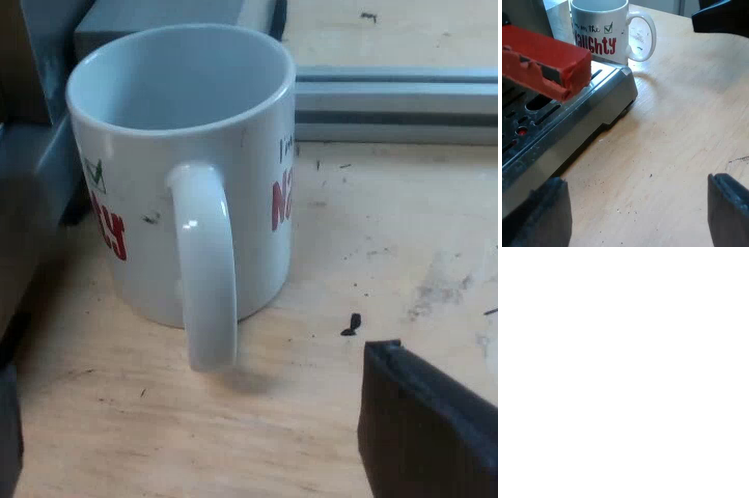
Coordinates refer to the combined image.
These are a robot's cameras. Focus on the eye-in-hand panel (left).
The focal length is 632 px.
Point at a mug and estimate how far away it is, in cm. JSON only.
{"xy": [181, 187], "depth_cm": 19.6}
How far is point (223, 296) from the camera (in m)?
0.19
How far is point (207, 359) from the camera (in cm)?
20.6
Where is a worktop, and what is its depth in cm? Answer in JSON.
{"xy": [301, 415], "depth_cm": 22.4}
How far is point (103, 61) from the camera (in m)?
0.24
